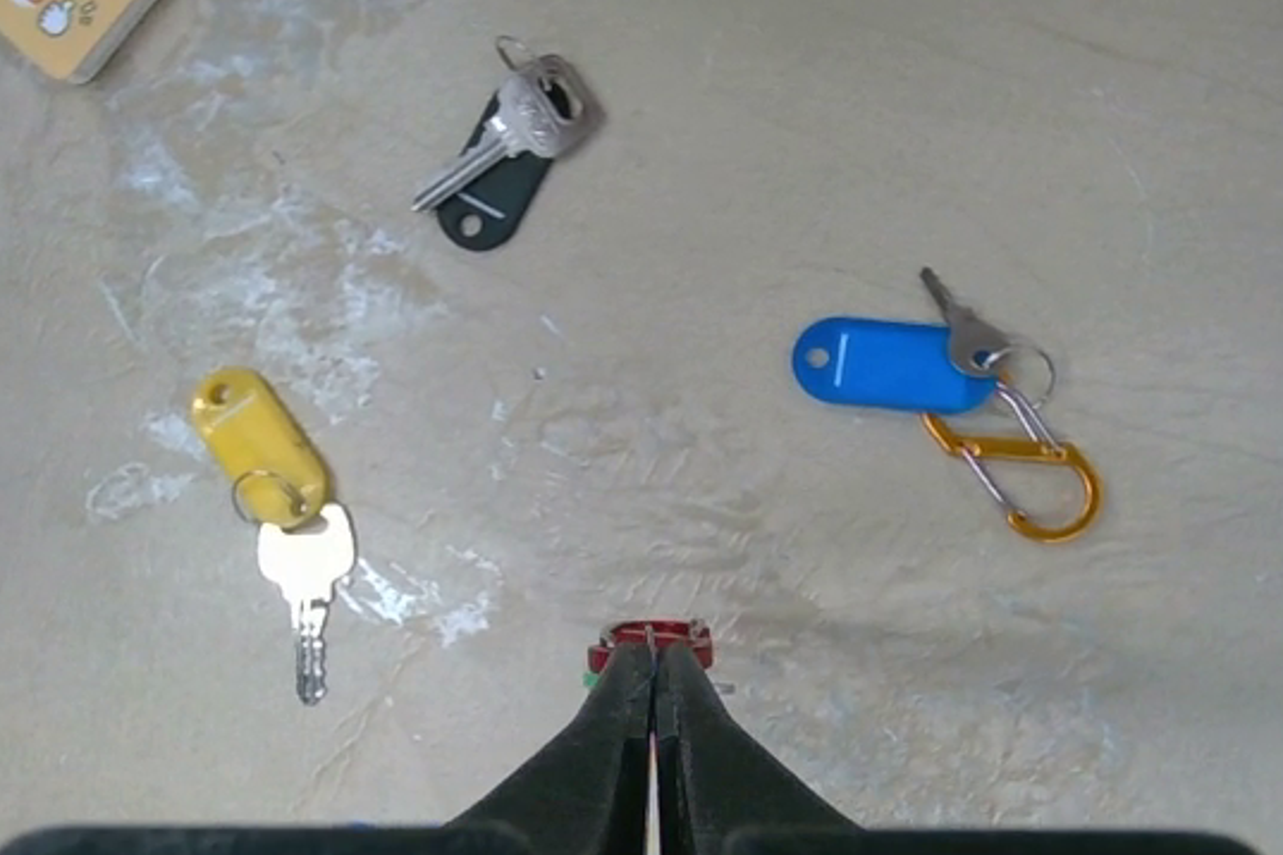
With the yellow-tagged key at [275, 474] as the goal, is the required motion of the blue-tagged key at [849, 359] to the left or to the right in the image?
A. right
B. left
Answer: B.
Is the yellow-tagged key at [275, 474] narrow enough to fit between fingers with a 1 centimetre opening?
A. No
B. Yes
Answer: A.
